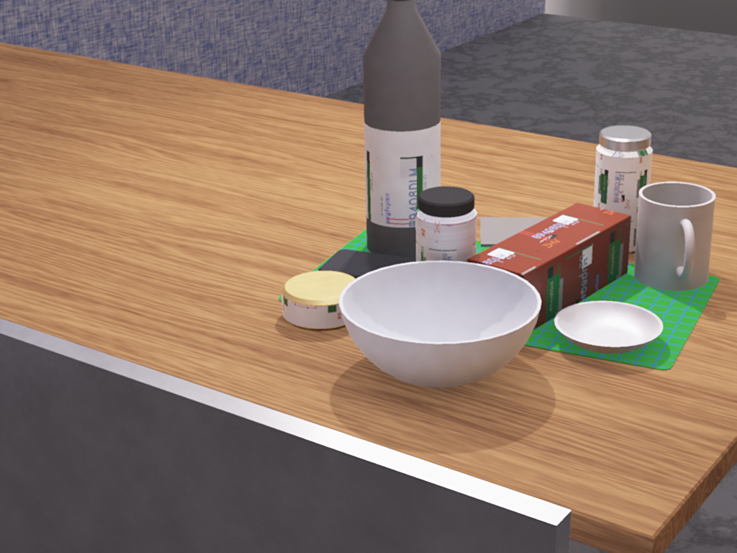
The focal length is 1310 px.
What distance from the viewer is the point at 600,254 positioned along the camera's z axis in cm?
142.0

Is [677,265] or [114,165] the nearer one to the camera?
[677,265]

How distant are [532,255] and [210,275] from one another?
38.1cm

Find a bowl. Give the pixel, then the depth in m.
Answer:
(608, 326), 1.344 m

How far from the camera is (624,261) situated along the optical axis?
146.7cm

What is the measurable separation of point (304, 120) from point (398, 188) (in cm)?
60.5

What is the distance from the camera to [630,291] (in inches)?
56.41

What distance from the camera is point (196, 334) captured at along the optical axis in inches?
53.46

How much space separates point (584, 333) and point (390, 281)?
0.670ft

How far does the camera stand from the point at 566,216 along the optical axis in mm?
1454

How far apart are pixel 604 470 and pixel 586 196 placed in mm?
679

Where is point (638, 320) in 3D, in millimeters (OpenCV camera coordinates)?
(275, 45, 1338)

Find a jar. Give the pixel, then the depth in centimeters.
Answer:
(622,171), 148.7 centimeters

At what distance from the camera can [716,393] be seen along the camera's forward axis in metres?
1.219

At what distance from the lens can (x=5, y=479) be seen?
1.153 m

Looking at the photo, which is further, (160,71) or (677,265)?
(160,71)

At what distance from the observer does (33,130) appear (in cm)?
204.6

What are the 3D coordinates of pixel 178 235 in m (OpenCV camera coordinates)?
(-0.235, -0.051, 1.620)

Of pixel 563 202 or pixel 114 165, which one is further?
pixel 114 165
